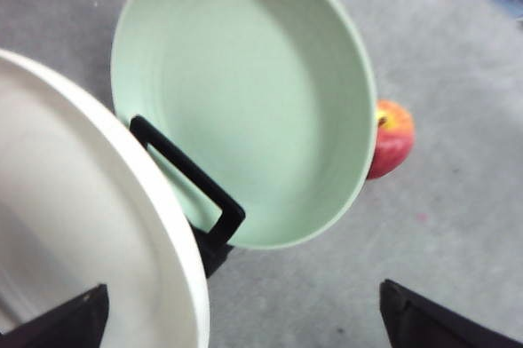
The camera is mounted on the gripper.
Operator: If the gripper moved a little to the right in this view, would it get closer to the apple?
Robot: yes
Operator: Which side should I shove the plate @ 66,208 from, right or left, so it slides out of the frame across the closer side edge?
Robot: right
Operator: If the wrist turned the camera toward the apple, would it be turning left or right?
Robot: right
